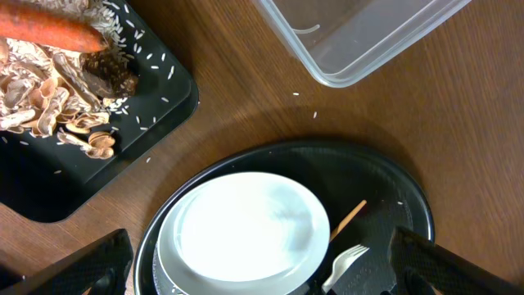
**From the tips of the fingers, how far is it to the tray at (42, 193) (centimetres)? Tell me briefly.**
I'd put it at 25.5 centimeters.

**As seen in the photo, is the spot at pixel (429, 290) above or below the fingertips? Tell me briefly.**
In the photo, the spot at pixel (429, 290) is below the fingertips.

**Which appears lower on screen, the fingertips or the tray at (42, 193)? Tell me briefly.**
The fingertips are lower in the 2D image.

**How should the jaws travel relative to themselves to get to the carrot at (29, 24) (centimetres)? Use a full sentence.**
The fingertips need to go 15.7 centimeters left, 6.9 centimeters up and 12.5 centimeters forward.

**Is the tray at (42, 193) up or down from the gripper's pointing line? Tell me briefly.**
The gripper should go down.

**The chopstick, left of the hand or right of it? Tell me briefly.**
Right, that's it.

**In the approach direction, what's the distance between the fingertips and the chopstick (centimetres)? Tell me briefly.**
The chopstick: 18.3 centimeters.

